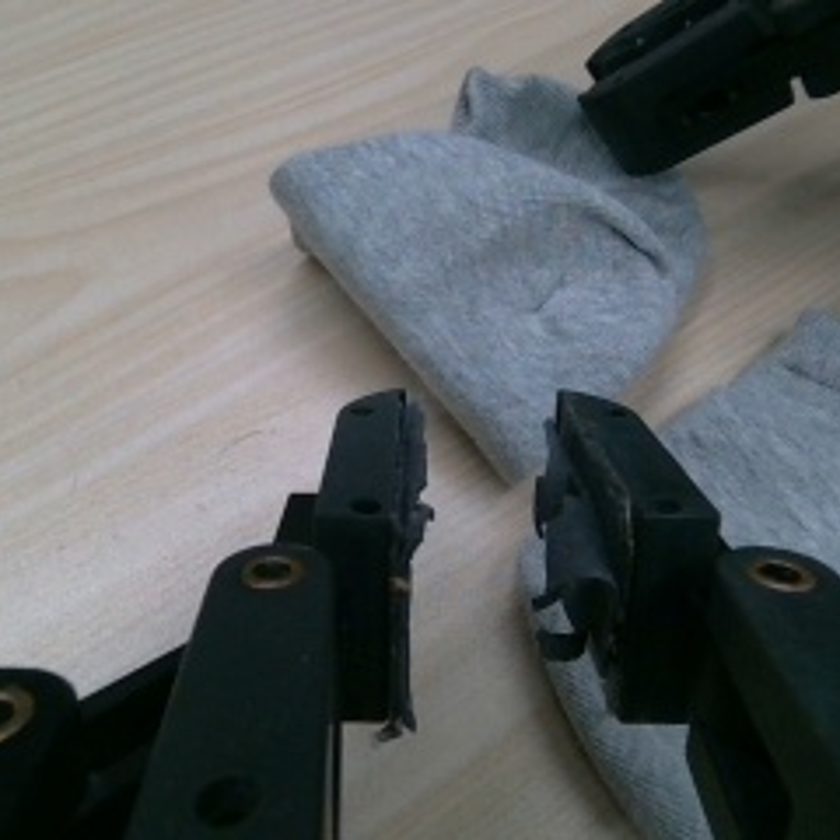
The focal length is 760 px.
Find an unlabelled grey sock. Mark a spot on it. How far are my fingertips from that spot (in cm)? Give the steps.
Where the fingertips would meet: pixel (481, 470), depth: about 11.4 cm
Unlabelled grey sock: pixel (512, 253), depth: about 15.3 cm
Forward = object depth - fingertip depth = 15.3 - 11.4 = 3.9 cm
Right of the fingertips: about 1.0 cm
Down from the fingertips: about -4.1 cm
Distance = sqrt(forward^2 + right^2 + down^2) = sqrt(3.9^2 + 1.0^2 + (-4.1)^2) = 5.7 cm
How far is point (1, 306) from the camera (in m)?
0.167
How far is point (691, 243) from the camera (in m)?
0.177
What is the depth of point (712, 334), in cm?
17.2
